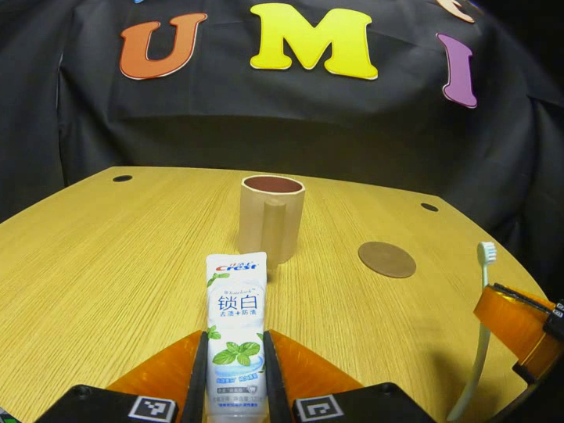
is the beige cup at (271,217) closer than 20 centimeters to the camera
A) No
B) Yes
A
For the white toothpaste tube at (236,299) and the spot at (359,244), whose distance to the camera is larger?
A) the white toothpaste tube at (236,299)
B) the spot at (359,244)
B
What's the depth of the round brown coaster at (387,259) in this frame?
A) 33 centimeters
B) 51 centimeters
A
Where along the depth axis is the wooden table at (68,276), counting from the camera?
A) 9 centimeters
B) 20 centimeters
B
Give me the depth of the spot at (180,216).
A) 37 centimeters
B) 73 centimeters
A
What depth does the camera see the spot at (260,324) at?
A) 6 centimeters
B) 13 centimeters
B
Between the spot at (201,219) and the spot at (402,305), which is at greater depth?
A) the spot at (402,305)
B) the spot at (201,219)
B
